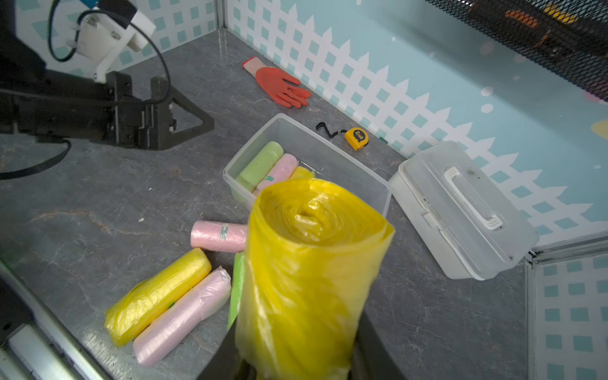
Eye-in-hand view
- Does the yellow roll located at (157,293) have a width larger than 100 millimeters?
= No.
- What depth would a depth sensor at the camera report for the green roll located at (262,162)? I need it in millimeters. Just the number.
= 451
